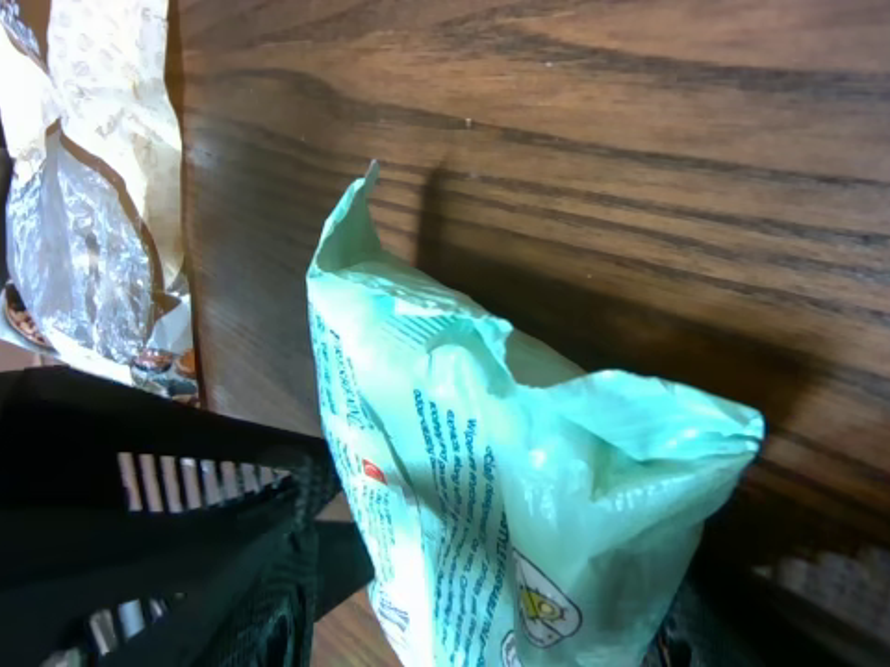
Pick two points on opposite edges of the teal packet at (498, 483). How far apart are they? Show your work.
True span ≈ 6.5 cm
Endpoints: (318, 367), (671, 596)
Apparent span = √((671 - 318)² + (596 - 367)²) = 421 px
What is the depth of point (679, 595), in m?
0.077
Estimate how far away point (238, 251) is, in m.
0.189
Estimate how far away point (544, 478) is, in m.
0.073
